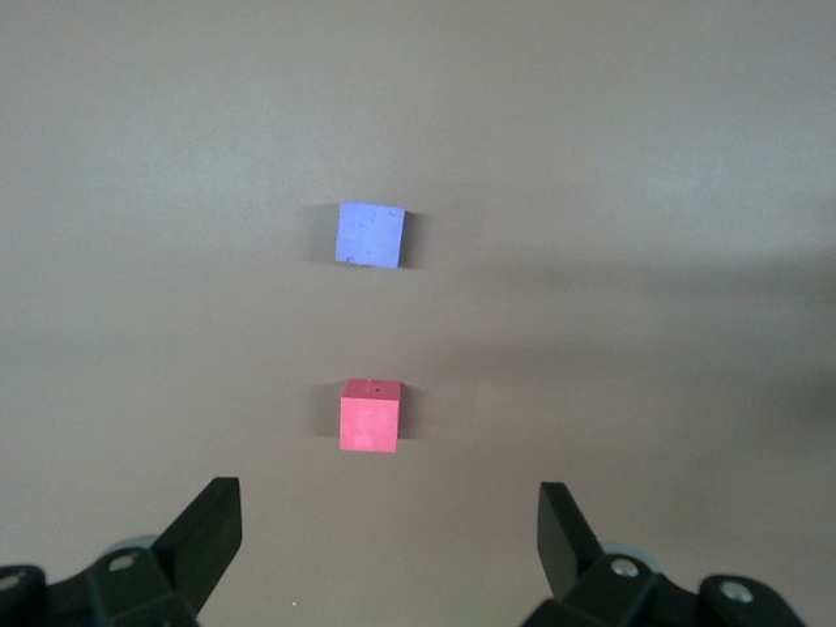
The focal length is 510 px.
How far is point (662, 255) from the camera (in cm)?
55.7
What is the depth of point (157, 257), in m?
0.55
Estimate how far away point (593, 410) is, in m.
0.59
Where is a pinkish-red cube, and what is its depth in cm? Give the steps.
Location: (371, 416)
Endpoints: (368, 450), (371, 379)
Size in the image = √((371 − 368)² + (450 − 379)²) = 71 px
Actual size ≈ 8.0 cm
Depth = focal length × actual size ÷ size in the image = 510 × 8.0 ÷ 71 = 57.5 cm
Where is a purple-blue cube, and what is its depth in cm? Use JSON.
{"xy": [371, 234], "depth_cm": 49.1}
